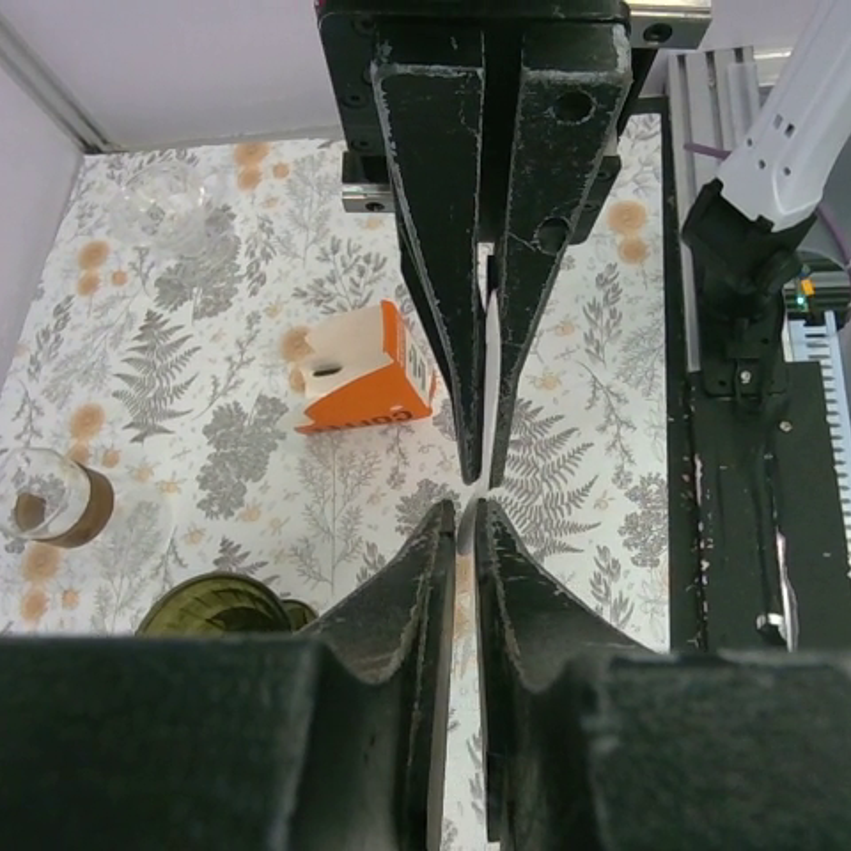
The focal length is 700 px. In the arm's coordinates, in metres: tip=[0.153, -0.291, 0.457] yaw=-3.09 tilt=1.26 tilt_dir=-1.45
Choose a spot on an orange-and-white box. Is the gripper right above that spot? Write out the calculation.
Orange-and-white box: at (367, 376)
Spot straight below the gripper: (586, 661)
Error right in the image ≈ -0.150 m
Error up in the image ≈ 0.209 m
Image right, in the arm's axes = (cos(yaw), sin(yaw)) = (cos(-3.09), sin(-3.09)) = (-0.999, -0.052)
Image up, in the arm's axes = (-sin(yaw), cos(yaw)) = (0.052, -0.999)
Move = error right · image right + error up · image up = -0.150 · (-0.999, -0.052) + 0.209 · (0.052, -0.999) = (0.161, -0.201) m
Target = tip + move = (0.153, -0.291) + (0.161, -0.201) = (0.314, -0.492) m
Distance to move = √(0.161² + (-0.201)²) = 0.258 m
Lined up (within 0.02 m)? 0.258 ≥ 0.02, so no
